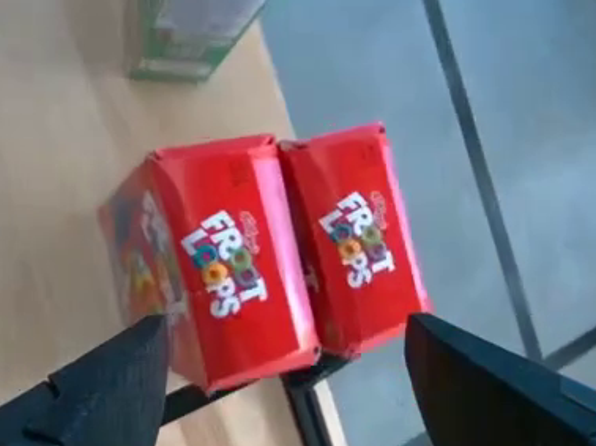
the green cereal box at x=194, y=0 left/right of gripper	Left
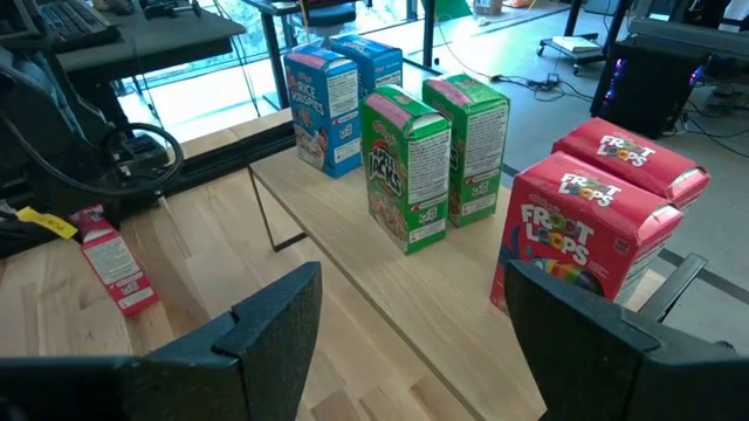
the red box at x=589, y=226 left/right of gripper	Right
